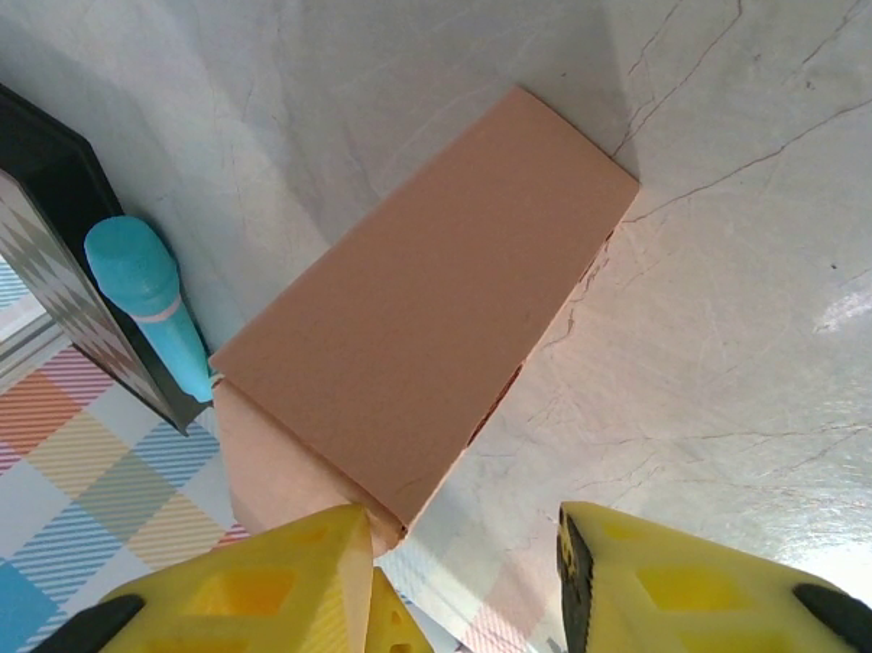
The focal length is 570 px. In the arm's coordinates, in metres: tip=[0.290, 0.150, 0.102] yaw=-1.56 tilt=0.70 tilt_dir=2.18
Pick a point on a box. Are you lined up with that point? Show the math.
Box: at (420, 330)
Going straight down, the gripper lands at: (670, 227)
Error right in the image ≈ -0.024 m
Error up in the image ≈ 0.015 m (measured in the arm's xy plane; from this camera angle, the point appears below the landing spot)
Image right, in the arm's axes = (cos(yaw), sin(yaw)) = (cos(-1.56), sin(-1.56)) = (0.011, -1.000)
Image up, in the arm's axes = (-sin(yaw), cos(yaw)) = (1.000, 0.011)
Move = error right × image right + error up × image up = -0.024 × (0.011, -1.000) + 0.015 × (1.000, 0.011) = (0.015, 0.024) m
Goal = tip + move = (0.290, 0.150) + (0.015, 0.024) = (0.305, 0.174) m
Length of the move = √(0.015² + 0.024²) = 0.028 m
Lined up (within 0.02 m)? 0.028 ≥ 0.02, so no
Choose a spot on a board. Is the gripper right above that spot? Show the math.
Board: at (58, 256)
Going straight down, the gripper lands at: (670, 227)
Error right in the image ≈ -0.363 m
Error up in the image ≈ -0.151 m
Image right, in the arm's axes = (cos(yaw), sin(yaw)) = (cos(-1.56), sin(-1.56)) = (0.011, -1.000)
Image up, in the arm's axes = (-sin(yaw), cos(yaw)) = (1.000, 0.011)
Move = error right × image right + error up × image up = -0.363 × (0.011, -1.000) + (-0.151) × (1.000, 0.011) = (-0.155, 0.361) m
Goal = tip + move = (0.290, 0.150) + (-0.155, 0.361) = (0.135, 0.511) m
Length of the move = √((-0.155)² + 0.361²) = 0.393 m
Lined up (within 0.02 m)? 0.393 ≥ 0.02, so no
